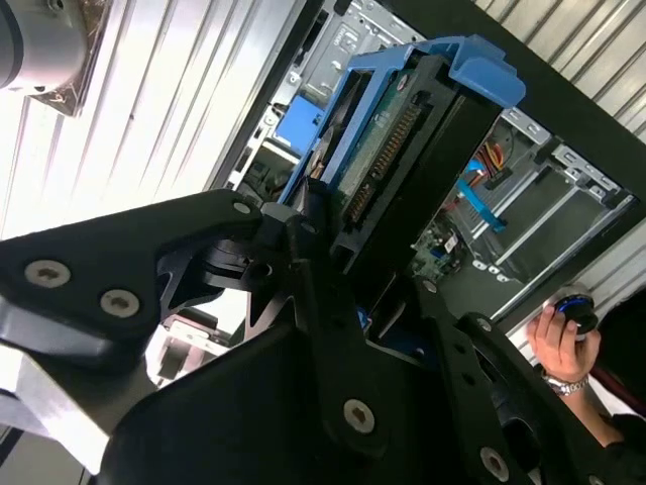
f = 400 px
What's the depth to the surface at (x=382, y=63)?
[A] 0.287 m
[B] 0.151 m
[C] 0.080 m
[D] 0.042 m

B

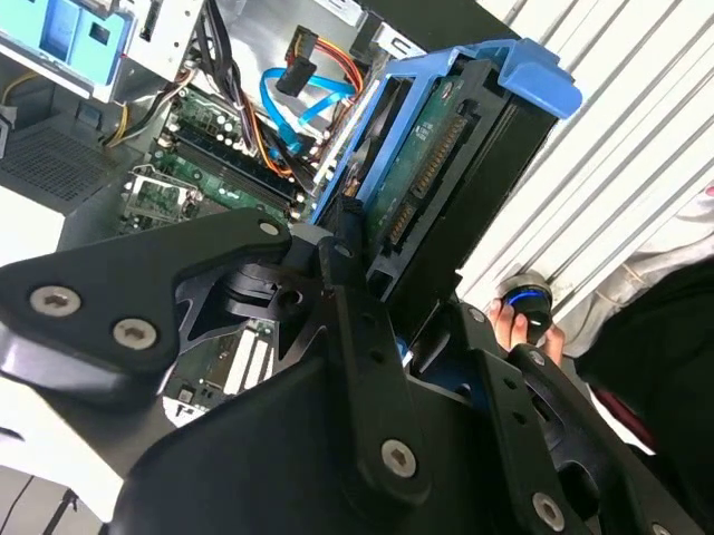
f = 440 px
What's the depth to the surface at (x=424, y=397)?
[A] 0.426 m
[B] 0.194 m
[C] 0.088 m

C

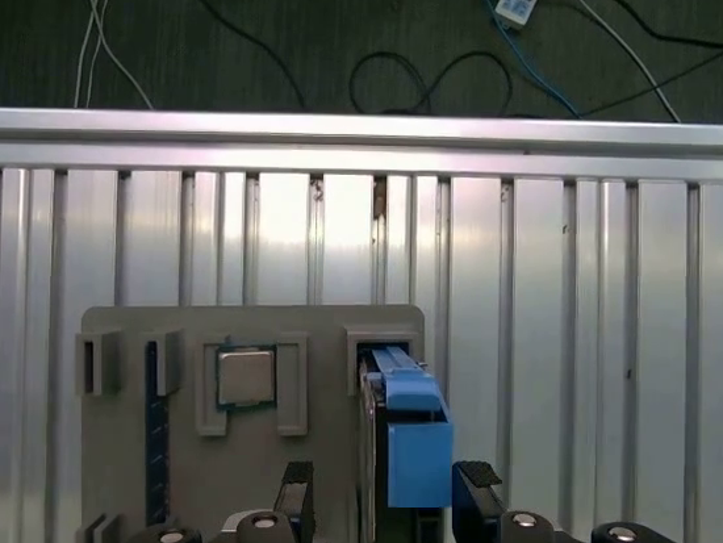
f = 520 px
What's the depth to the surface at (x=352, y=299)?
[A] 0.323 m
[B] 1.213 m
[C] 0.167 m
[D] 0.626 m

A

